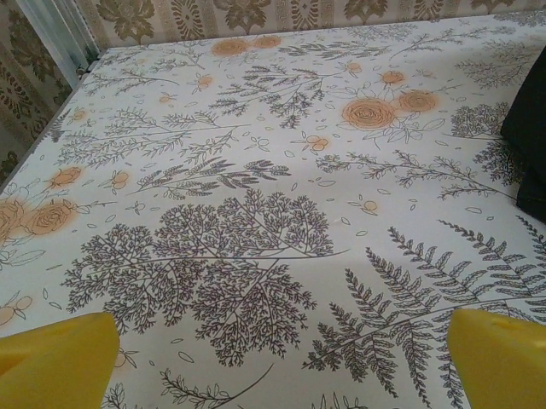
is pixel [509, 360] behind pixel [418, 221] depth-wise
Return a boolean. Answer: false
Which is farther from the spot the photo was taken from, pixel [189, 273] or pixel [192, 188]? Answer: pixel [192, 188]
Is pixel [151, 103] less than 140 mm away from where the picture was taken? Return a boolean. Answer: false
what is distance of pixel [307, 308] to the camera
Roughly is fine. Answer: 166 mm
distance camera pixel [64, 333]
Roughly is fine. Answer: 78 mm
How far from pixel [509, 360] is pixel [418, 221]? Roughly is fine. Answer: 128 mm
